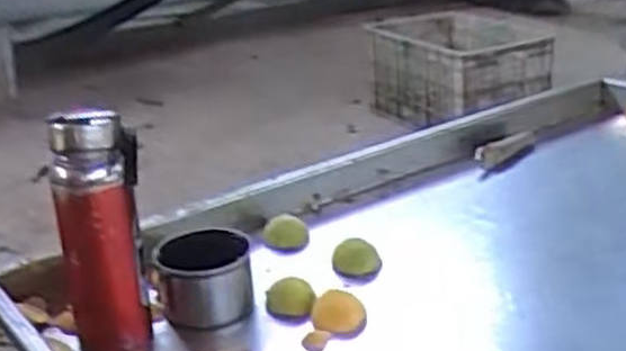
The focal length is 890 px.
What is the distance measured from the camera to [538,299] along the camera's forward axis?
970 millimetres

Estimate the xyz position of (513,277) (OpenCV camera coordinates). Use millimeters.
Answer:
(232, 118, 1025)

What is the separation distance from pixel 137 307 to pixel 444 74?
5.502 feet

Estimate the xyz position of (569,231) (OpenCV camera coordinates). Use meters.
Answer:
(0.323, 0.070, 1.124)

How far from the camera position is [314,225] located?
1193 mm

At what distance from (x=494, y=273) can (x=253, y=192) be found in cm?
33.3

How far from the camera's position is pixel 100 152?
811 mm

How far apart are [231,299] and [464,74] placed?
5.339ft

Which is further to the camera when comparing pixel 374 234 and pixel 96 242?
pixel 374 234

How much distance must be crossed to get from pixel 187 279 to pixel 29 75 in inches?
72.36

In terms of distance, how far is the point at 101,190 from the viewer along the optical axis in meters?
0.81

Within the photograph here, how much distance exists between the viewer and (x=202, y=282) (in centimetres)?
91.8

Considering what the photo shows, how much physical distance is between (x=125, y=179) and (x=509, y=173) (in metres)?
0.69

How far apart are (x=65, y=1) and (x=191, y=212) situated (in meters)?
1.81

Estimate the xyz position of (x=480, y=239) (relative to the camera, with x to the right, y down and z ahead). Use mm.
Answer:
(210, 80, 1117)

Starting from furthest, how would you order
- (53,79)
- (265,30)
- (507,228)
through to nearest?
(265,30)
(53,79)
(507,228)

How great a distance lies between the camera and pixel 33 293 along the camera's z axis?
967 millimetres

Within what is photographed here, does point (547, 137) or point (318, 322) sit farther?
point (547, 137)

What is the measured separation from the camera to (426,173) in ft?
4.30

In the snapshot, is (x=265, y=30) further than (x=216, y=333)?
Yes

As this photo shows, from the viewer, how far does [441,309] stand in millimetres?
965

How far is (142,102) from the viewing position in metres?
2.67

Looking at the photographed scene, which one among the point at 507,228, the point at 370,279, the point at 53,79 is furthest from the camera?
the point at 53,79
